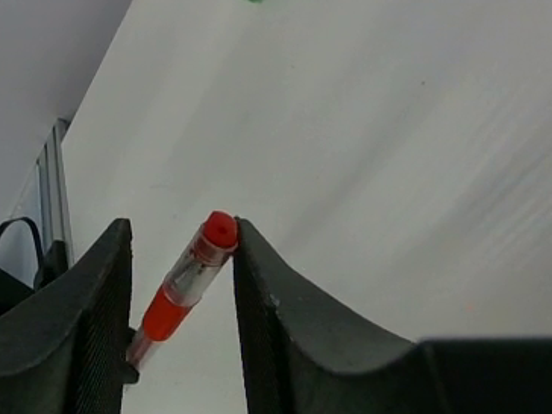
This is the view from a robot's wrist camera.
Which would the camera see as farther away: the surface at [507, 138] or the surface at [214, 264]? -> the surface at [507, 138]
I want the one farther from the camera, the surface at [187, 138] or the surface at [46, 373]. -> the surface at [187, 138]
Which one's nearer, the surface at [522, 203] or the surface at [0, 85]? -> the surface at [522, 203]
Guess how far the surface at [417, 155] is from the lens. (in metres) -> 0.269 meters
